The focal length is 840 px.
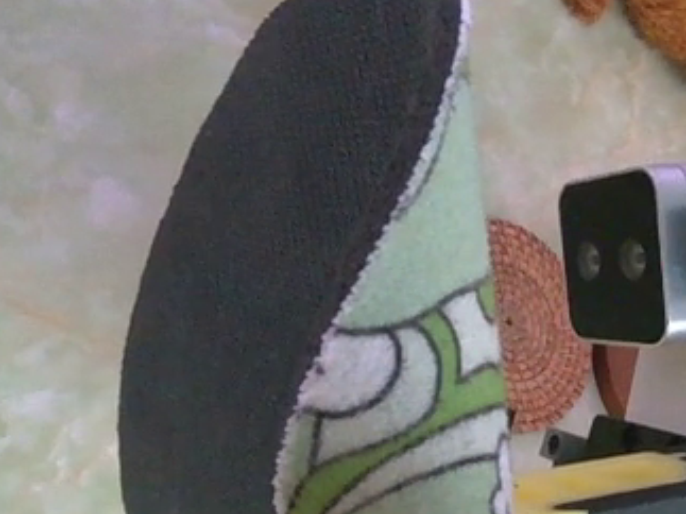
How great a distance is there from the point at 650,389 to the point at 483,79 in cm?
28.5

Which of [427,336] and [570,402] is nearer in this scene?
[427,336]

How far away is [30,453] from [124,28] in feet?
0.573

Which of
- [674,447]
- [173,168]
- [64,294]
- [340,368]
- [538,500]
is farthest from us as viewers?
[173,168]

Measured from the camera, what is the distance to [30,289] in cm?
31.3

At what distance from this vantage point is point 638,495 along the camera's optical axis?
0.123 m

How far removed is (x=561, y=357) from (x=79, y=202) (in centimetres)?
23.8

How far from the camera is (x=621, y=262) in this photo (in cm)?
19.3

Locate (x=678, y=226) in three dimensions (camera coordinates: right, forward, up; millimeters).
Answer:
(76, 182, 7)

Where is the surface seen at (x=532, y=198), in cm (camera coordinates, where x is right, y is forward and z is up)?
(10.3, 44.8, 3.1)

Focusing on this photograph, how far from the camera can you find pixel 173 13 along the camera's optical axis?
378 millimetres

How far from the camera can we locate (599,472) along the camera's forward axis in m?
0.139

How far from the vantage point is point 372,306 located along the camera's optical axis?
0.213 feet

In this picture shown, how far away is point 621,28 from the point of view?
53.3 cm

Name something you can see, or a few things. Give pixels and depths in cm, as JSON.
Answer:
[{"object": "brown woven coaster", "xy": [536, 315], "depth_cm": 41.8}]

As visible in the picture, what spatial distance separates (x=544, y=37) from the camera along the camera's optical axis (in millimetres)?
494

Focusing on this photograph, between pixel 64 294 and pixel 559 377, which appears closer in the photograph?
pixel 64 294

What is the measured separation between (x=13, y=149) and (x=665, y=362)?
9.63 inches
